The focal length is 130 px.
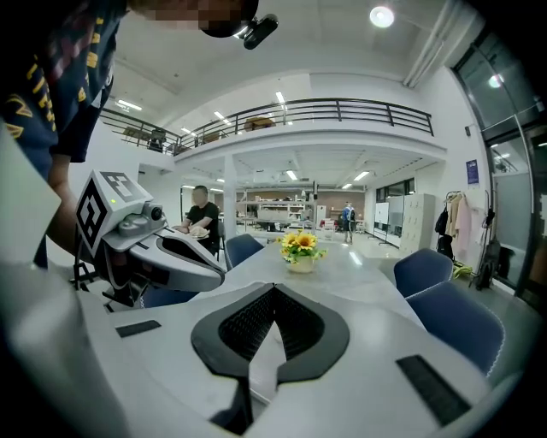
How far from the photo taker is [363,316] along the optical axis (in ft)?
0.81

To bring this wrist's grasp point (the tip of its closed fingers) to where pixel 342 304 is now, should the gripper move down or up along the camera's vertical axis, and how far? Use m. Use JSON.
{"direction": "down", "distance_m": 0.189}

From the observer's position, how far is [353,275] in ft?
1.59

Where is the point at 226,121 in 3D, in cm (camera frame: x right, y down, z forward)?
(-145.3, -303.0, 328.0)

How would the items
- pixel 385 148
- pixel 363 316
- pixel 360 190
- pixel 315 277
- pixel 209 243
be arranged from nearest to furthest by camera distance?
pixel 363 316, pixel 315 277, pixel 209 243, pixel 385 148, pixel 360 190

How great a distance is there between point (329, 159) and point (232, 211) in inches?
123.53

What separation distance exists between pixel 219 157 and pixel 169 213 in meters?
3.44

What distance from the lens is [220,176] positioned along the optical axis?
16.137 ft

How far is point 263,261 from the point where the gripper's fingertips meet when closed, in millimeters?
590

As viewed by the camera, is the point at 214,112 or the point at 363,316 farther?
the point at 214,112

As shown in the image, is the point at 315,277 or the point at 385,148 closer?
the point at 315,277

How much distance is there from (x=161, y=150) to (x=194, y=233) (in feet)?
15.28

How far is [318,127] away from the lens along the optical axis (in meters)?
2.23

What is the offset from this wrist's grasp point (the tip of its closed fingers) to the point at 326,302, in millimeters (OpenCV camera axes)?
(159, 188, 219)

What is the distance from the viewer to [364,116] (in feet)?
7.03

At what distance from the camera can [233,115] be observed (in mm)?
3021

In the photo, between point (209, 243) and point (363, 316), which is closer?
point (363, 316)

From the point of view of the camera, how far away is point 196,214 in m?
1.52

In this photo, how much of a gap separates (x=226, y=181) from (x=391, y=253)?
5079 mm

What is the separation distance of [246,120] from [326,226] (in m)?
4.85

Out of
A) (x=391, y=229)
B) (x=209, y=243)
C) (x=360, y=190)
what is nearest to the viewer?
(x=209, y=243)

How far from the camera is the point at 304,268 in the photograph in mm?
532

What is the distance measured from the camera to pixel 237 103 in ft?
12.26

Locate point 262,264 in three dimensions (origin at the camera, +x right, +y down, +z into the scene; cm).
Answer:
(-5.7, 22.4, 62.5)

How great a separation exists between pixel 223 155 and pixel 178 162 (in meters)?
2.06

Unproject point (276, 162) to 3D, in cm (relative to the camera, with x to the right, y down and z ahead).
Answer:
(8.1, -192.8, 412.8)

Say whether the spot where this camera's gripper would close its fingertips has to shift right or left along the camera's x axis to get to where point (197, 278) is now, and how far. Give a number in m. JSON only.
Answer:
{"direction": "left", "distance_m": 0.069}
